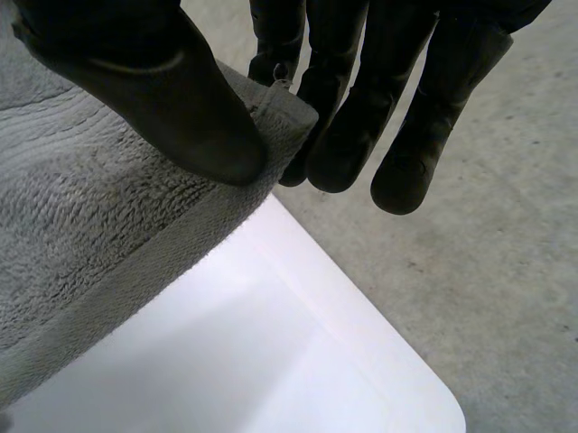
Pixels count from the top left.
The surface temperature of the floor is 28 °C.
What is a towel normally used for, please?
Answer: Drying or wiping things.
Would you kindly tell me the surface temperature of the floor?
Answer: The surface temperature of the floor is 28 °C.
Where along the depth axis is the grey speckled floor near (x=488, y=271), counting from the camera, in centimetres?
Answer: 56.1 centimetres
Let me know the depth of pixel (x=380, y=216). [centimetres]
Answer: 63.0 centimetres
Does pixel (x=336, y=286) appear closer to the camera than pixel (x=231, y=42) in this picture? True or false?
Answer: true
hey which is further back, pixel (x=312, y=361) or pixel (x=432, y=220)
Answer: pixel (x=432, y=220)
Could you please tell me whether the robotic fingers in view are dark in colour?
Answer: Yes, they are.
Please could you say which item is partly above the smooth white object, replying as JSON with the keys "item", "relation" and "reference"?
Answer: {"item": "towel", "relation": "partly above", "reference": "smooth white object"}
